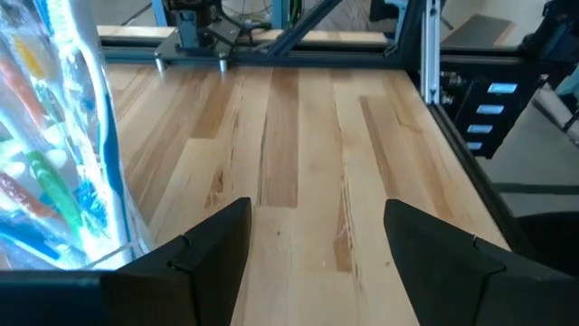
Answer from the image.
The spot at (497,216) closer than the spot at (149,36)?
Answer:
Yes
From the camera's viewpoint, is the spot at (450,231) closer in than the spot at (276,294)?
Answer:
Yes
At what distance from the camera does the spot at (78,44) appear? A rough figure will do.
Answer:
6 inches
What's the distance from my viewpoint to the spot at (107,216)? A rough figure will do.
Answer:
7 inches
